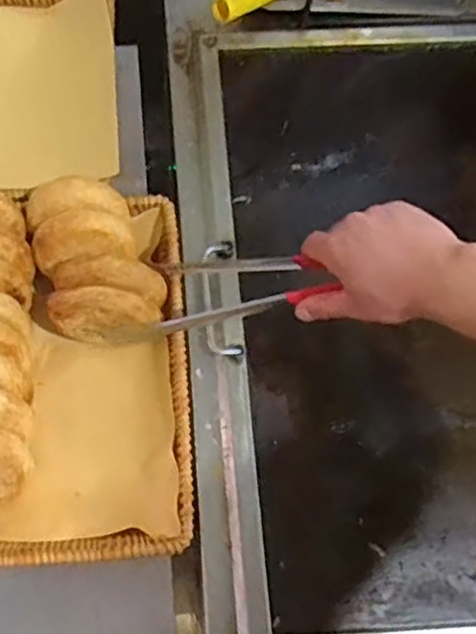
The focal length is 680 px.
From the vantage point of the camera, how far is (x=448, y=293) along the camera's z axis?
49.5 centimetres

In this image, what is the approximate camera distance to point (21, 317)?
70.0 centimetres

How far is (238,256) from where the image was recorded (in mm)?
761

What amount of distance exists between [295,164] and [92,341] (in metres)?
0.316

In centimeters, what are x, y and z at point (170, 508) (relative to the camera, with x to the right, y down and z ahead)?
(-7.0, 19.7, 69.2)

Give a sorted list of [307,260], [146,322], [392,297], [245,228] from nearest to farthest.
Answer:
[392,297] < [307,260] < [146,322] < [245,228]

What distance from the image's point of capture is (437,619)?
649 millimetres

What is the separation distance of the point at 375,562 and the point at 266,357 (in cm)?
22.7

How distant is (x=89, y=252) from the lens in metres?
0.712

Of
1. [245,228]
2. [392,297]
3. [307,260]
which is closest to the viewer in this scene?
[392,297]

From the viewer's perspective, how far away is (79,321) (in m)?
0.687

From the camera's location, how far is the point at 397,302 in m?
0.525

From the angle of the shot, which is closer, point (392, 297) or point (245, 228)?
point (392, 297)

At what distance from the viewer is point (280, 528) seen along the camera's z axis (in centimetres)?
66.4

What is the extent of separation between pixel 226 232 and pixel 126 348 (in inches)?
6.76

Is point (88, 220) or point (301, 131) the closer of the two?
point (88, 220)

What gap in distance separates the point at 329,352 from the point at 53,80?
472 mm

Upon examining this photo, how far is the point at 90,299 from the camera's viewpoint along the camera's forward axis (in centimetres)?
66.5

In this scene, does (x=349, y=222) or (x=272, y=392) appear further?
(x=272, y=392)

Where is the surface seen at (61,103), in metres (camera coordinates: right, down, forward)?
(-0.218, -0.265, 0.835)

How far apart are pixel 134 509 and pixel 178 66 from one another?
1.714 feet

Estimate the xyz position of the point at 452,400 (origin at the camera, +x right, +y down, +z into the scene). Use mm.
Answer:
(223, 87, 726)

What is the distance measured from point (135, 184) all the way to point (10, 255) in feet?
0.673
